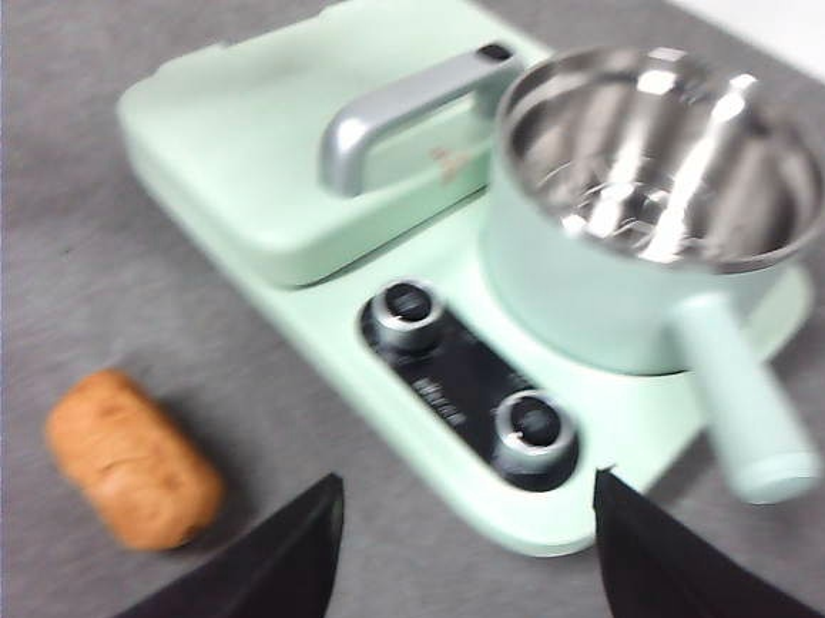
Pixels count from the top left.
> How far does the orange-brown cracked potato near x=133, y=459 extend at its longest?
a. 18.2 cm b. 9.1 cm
b
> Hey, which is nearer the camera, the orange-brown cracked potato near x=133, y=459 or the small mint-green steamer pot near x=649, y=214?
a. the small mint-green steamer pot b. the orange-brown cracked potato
b
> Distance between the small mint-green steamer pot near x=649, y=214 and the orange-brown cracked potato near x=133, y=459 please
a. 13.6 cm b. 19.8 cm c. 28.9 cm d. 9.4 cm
c
